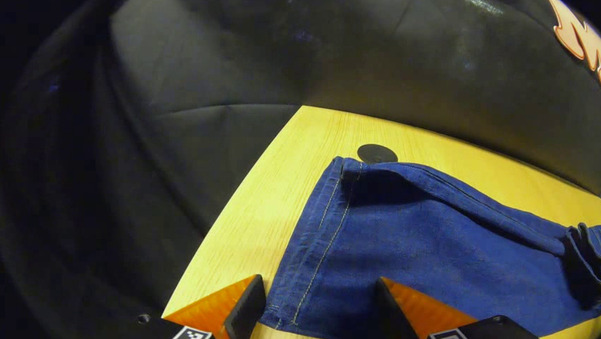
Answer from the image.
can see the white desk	false
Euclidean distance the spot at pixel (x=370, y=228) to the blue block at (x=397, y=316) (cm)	can't see any blue block
